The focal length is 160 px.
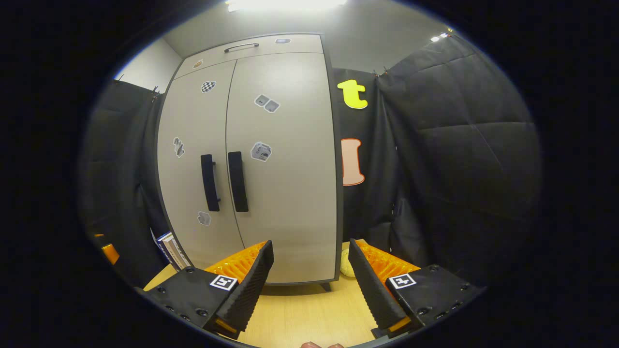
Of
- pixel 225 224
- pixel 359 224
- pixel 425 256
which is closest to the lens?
pixel 225 224

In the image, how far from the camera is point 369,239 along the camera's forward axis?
967 mm

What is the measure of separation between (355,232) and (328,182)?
760 mm

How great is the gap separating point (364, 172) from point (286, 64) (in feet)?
2.655

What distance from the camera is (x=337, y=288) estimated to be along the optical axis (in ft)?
1.658

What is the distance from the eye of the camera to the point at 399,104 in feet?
2.466

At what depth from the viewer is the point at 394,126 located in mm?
859

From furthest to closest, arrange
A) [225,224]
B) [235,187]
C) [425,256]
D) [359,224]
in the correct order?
[359,224] → [425,256] → [225,224] → [235,187]

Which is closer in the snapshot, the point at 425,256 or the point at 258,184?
the point at 258,184

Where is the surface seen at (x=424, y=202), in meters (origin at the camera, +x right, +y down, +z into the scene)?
(0.619, 0.153, 0.677)

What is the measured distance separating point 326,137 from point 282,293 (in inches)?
25.82

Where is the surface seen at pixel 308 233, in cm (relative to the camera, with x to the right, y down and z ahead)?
(-0.7, 17.5, 40.5)

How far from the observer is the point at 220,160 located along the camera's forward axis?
334 millimetres

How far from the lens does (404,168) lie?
2.747 feet

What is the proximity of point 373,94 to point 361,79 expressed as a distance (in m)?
0.171

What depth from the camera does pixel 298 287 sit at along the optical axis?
49.1 cm

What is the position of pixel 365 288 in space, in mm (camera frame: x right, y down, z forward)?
(40, 92, 81)

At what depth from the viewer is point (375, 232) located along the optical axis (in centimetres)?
95.4

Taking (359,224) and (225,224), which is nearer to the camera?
(225,224)

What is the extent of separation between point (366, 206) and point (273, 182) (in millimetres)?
770

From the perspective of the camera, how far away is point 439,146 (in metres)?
0.528

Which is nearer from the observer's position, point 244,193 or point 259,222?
point 244,193

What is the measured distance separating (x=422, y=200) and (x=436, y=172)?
214mm
